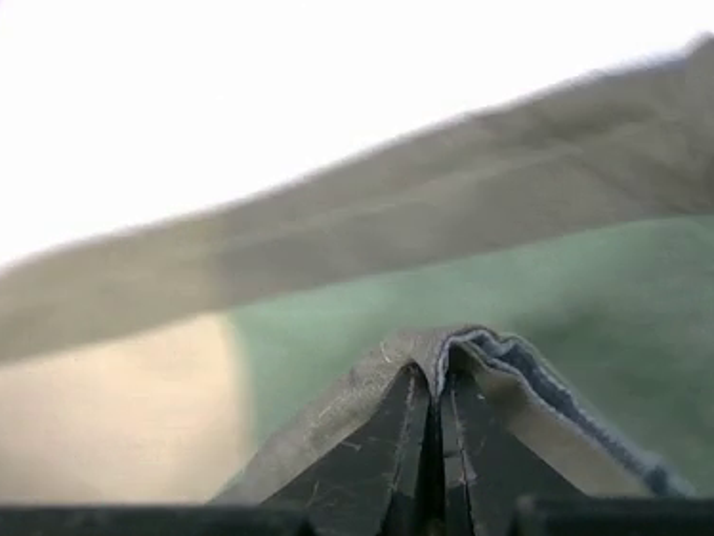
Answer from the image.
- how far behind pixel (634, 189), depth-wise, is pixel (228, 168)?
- about 4.3 in
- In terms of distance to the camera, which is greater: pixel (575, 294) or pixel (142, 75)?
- pixel (142, 75)
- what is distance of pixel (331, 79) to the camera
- about 12.0 in
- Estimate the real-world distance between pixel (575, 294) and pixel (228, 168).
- about 6.6 in
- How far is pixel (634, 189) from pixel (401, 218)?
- about 3.2 in
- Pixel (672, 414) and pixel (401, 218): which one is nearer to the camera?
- pixel (672, 414)
